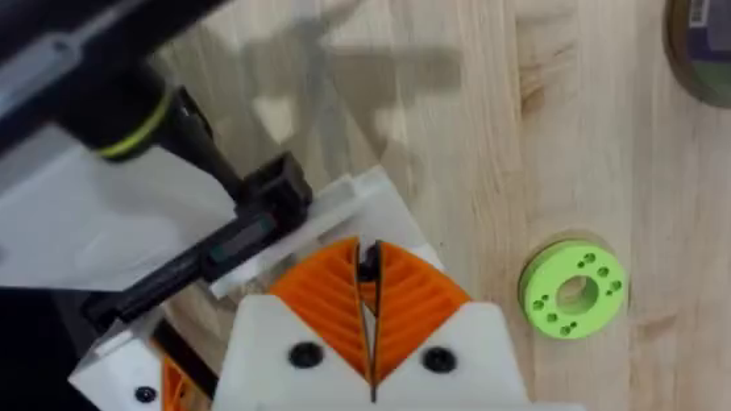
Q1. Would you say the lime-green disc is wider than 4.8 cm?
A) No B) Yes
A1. B

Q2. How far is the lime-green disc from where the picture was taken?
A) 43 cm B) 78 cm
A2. A

